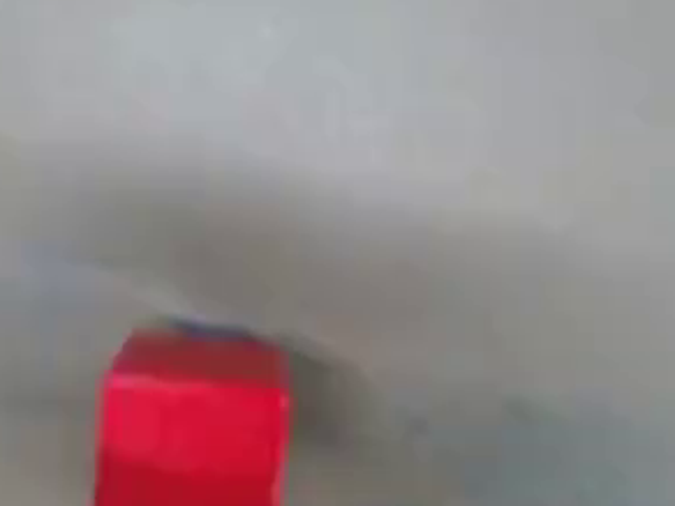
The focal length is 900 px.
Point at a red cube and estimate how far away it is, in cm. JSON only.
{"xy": [193, 430], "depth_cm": 23.4}
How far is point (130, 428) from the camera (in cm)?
23.5
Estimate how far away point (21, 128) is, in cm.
33.2
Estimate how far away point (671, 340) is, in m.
0.328
